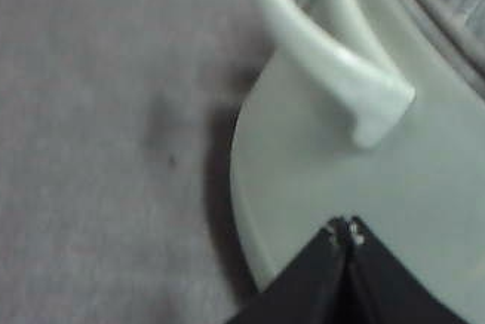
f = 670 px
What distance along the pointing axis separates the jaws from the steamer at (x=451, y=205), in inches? 2.0 in in the pointing direction.
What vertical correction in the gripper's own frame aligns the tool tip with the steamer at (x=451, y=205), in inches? Move 0.8 in down.
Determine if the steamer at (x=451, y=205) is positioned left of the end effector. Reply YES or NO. NO.
